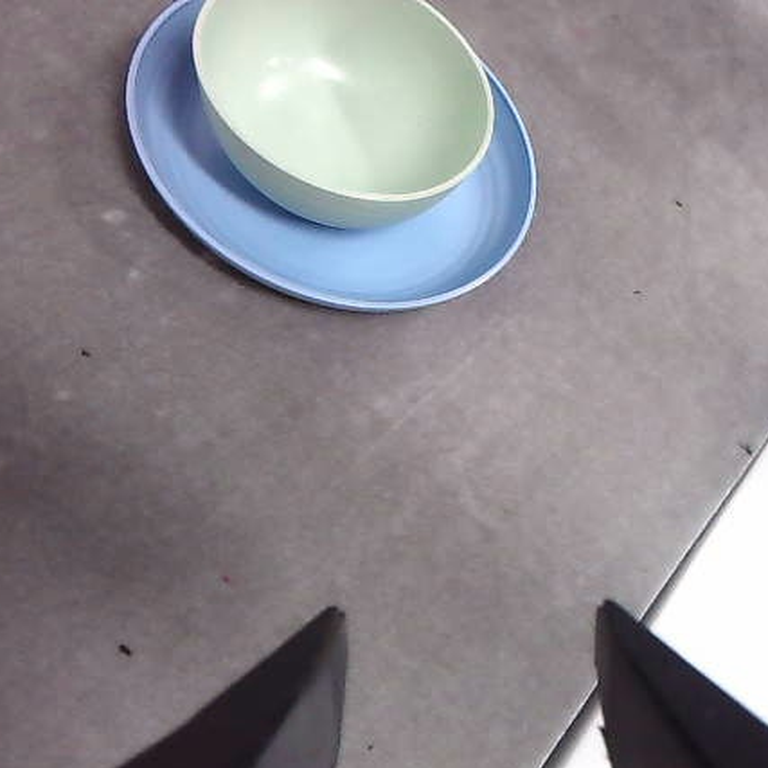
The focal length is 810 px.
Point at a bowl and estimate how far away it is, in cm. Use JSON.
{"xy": [349, 107], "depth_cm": 43.7}
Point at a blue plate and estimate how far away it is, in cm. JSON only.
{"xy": [427, 259], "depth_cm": 41.4}
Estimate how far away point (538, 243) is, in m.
0.45
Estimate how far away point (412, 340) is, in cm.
40.0
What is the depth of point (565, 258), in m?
0.46
